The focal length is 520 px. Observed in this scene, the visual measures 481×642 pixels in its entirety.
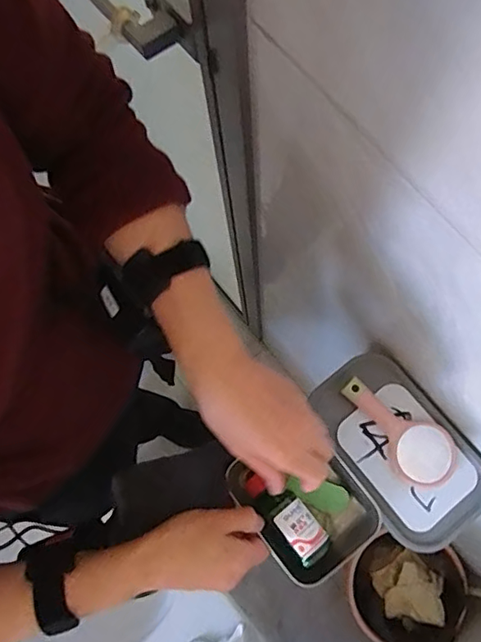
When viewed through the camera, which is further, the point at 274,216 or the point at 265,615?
the point at 265,615

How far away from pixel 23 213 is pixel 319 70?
0.701 ft

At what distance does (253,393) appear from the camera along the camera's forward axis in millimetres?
390

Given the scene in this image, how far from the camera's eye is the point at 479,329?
0.393m

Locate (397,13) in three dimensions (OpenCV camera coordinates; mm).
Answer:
(79, -154, 259)

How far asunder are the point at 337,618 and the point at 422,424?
77.5 cm

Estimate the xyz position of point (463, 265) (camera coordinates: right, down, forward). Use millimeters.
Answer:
(156, -39, 356)

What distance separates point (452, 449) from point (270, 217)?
0.338m

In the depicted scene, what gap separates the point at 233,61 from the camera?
0.450 metres

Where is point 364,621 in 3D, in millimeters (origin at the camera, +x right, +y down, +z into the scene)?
(238, 575, 983)

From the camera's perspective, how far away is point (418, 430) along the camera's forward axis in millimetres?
558

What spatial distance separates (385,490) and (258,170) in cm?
37.2

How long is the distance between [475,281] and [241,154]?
0.318m

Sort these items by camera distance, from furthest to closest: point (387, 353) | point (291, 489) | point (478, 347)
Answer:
point (387, 353) > point (291, 489) > point (478, 347)

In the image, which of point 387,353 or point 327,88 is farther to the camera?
point 387,353

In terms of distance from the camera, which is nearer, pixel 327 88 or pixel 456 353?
pixel 327 88

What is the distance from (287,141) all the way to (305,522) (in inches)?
13.78

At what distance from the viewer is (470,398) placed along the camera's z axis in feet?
1.603

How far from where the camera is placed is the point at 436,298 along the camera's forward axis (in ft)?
1.386

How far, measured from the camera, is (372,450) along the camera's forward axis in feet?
1.851

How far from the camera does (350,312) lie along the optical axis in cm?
62.0

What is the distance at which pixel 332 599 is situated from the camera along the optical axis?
3.742ft

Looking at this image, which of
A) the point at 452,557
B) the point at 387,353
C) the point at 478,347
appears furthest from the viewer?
the point at 452,557
